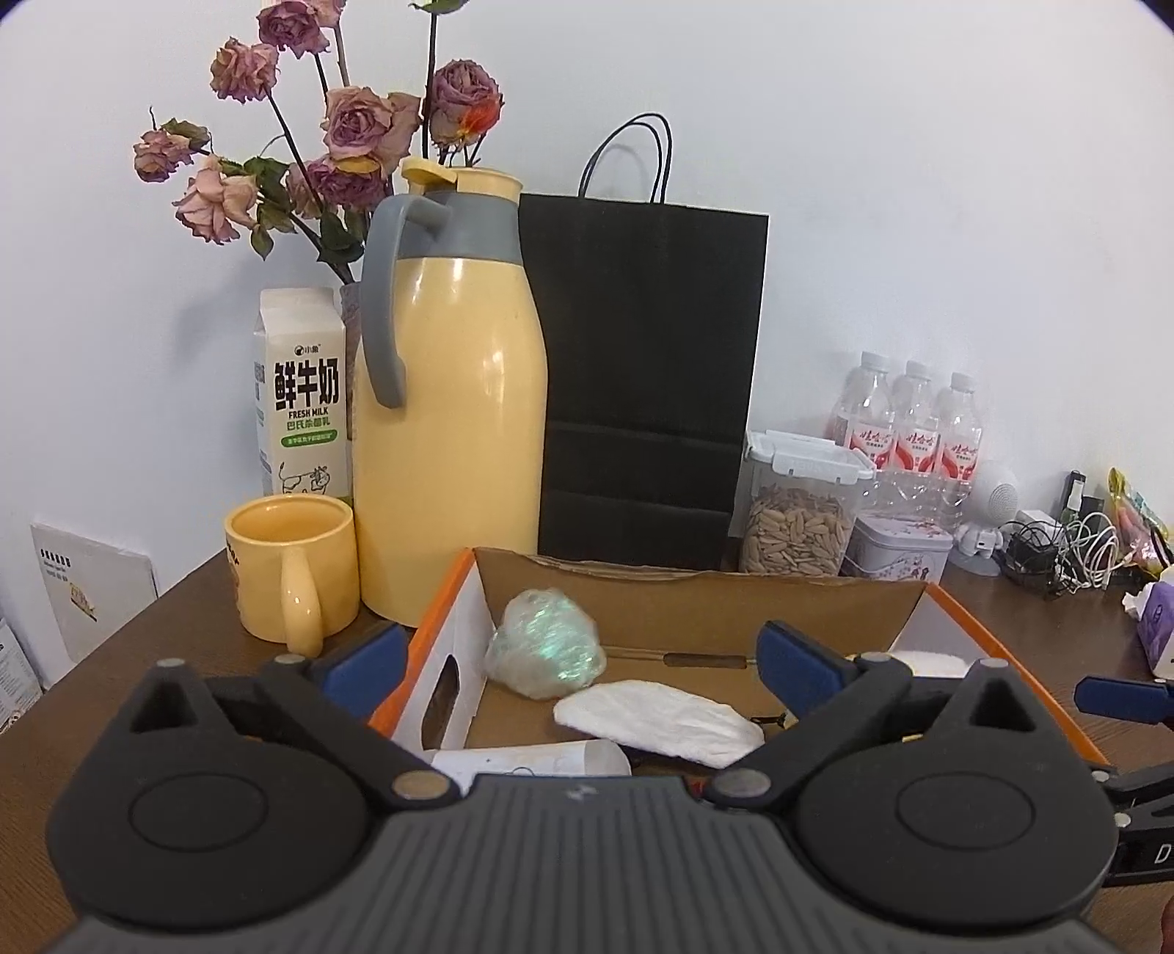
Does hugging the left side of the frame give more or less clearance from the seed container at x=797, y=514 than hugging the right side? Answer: more
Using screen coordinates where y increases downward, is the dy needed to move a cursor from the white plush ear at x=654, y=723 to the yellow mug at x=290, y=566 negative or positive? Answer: negative
